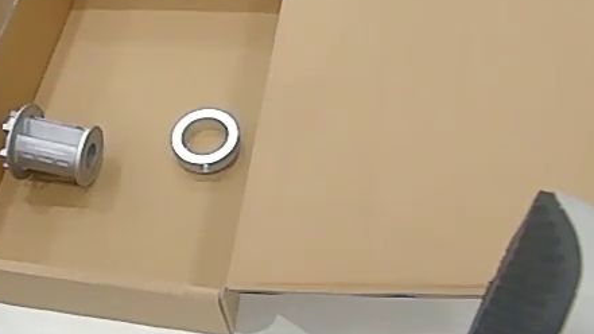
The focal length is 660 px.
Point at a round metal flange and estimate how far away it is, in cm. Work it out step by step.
Pixel: (224, 151)
Edge pixels: (173, 149), (238, 133)
Apparent size = √((238 − 173)² + (149 − 133)²) = 67 px
Real size ≈ 4.7 cm
Distance = focal length × real size / apparent size = 660 × 4.7 / 67 = 46.3 cm
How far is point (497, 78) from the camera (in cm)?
34.7
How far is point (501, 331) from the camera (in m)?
0.09
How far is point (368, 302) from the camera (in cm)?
40.3
